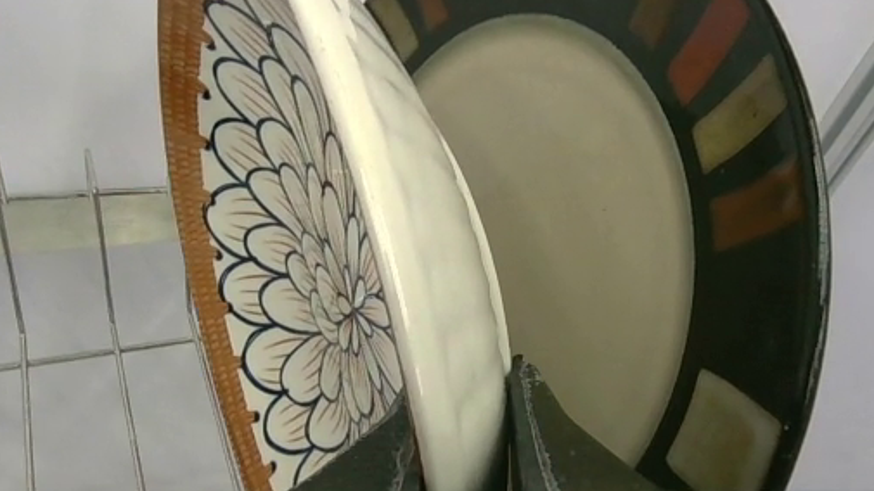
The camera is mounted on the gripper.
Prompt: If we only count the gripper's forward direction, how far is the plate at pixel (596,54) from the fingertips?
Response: 7 cm

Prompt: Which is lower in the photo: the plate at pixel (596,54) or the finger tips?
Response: the finger tips

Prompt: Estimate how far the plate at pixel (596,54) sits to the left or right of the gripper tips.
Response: 3 cm to the right

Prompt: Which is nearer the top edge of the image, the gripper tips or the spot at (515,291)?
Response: the spot at (515,291)

